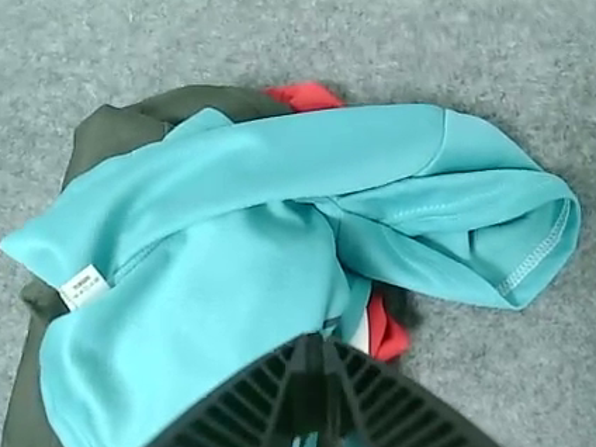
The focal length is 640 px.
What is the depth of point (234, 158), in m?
0.256
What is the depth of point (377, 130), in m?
0.276
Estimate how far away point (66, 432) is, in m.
0.227
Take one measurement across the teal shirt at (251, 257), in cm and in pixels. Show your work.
Physical span ≈ 21.2 cm
Endpoints: (41, 349), (513, 143)
Apparent span = √((513 − 41)² + (349 − 143)²) = 515 px
